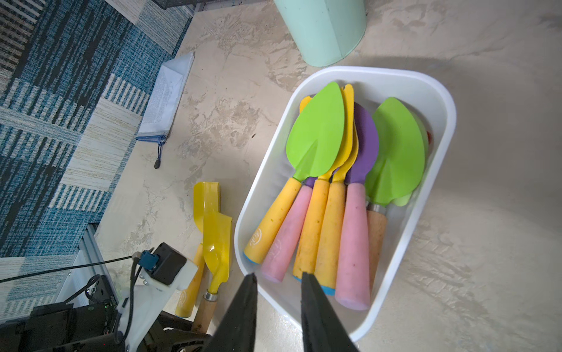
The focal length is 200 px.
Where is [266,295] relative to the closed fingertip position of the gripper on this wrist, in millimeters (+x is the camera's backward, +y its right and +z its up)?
(-105, -12, -63)

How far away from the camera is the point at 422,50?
9.73 inches

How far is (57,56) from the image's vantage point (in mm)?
478

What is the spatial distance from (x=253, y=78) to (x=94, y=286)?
63.4cm

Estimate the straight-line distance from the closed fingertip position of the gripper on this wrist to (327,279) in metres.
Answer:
0.094

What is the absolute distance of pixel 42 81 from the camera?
474mm

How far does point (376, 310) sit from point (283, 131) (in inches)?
7.58

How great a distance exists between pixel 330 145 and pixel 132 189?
566 millimetres

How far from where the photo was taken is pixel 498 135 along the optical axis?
0.645 feet

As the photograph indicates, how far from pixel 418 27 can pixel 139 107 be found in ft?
2.398

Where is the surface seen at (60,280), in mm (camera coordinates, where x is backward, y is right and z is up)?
(-627, -690, -315)

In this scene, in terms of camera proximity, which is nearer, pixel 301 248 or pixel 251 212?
pixel 301 248

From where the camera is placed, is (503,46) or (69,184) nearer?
(503,46)

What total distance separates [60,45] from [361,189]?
733 millimetres

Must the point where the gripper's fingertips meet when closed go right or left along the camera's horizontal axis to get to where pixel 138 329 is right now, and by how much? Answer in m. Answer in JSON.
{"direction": "left", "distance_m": 0.143}

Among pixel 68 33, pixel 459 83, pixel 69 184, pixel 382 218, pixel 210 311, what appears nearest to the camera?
pixel 382 218

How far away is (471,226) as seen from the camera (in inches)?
7.47

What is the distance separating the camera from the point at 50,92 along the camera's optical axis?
1.601 feet

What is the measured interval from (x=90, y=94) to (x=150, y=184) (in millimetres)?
300

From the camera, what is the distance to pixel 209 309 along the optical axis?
0.281 metres

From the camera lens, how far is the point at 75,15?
47.6 cm

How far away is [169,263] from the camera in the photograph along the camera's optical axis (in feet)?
0.715

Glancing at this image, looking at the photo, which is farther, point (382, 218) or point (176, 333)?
point (176, 333)

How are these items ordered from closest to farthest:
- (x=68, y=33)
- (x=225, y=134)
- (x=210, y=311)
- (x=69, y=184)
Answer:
1. (x=210, y=311)
2. (x=225, y=134)
3. (x=68, y=33)
4. (x=69, y=184)

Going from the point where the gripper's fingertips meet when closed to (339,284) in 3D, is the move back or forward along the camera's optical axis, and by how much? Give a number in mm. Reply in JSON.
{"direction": "forward", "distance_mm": 63}

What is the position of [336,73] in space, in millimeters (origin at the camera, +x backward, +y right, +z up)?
(-228, 69, 108)

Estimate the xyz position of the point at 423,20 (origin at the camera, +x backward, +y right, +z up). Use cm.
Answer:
(-25.5, 19.0, 18.6)
